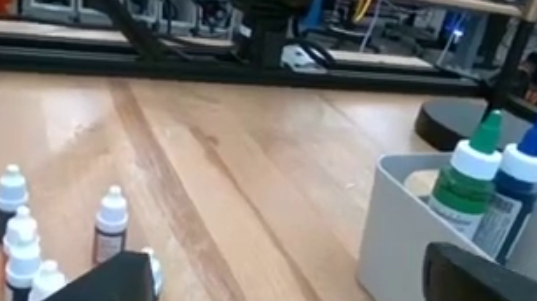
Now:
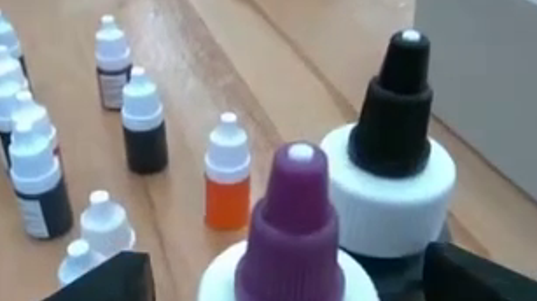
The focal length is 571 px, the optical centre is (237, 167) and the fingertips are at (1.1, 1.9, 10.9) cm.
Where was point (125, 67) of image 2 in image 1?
[121, 231]
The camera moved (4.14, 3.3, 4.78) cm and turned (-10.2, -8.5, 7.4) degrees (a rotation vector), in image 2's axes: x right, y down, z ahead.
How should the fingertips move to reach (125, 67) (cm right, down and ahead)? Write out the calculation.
In image 1: (121, 231)
Lens distortion: small
Corrected for the turn = (121, 231) rotated by (10.2, 8.5, -7.4) degrees = (210, 138)
Disparity in x = 210 - 125 = 85 px
Pixels from centre = 210 - 237 = -27 px
Depth = (focal length * move right - pixels from centre * move ahead) / disparity = (571 * 4.14 - (-27) * 4.78) / 85 = (2363.94 - (-129.06)) / 85 = 2493 / 85 = 29.3 cm
Right of the camera = (x - centre x) * depth / focal length = (125 - 237) * 29.3 / 571 = -5.7 cm
Down from the camera = (y - centre y) * depth / focal length = (67 - 167) * 29.3 / 571 = -5.1 cm
From the fingertips = (right, down, depth) - fingertips = (-5.7, -5.1, 29.3) - (1.1, 1.9, 10.9) = (-6.8, -7.0, 18.4) cm
Is that point where the fingertips would close? no
